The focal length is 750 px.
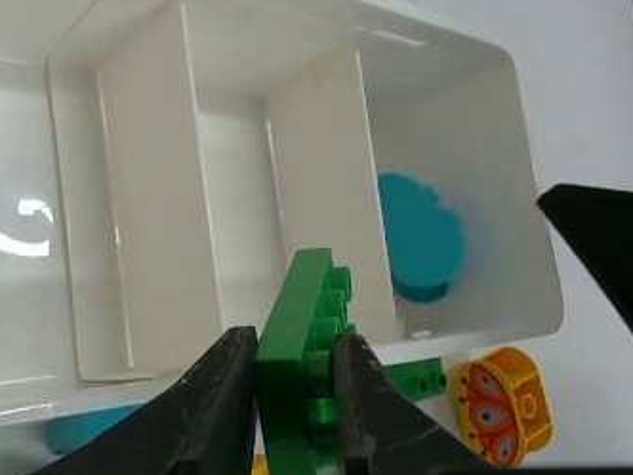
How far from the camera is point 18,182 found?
277 millimetres

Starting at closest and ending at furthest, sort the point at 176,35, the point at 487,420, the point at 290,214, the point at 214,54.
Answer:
the point at 176,35, the point at 214,54, the point at 290,214, the point at 487,420

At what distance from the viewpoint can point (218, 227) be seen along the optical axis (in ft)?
1.087

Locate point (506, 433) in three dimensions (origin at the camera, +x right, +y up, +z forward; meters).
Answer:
(0.103, -0.107, 0.398)

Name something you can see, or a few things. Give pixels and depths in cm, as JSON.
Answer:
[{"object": "green brick", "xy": [300, 298], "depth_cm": 16.2}]

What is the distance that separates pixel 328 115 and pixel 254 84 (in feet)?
0.137

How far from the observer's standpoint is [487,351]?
44.7cm

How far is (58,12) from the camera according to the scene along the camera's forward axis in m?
0.259

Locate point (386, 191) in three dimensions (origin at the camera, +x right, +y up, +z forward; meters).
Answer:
(0.034, 0.022, 0.363)

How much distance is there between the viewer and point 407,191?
0.367 meters

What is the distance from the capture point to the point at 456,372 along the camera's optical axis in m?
0.424

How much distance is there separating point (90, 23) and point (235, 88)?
88 mm

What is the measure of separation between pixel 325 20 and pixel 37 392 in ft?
0.581

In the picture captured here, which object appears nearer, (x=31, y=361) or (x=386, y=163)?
(x=31, y=361)

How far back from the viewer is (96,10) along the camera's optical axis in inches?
10.34

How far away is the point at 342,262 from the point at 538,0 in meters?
0.380

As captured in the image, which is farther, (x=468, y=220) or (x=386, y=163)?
(x=386, y=163)

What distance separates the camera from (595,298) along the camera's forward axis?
563mm
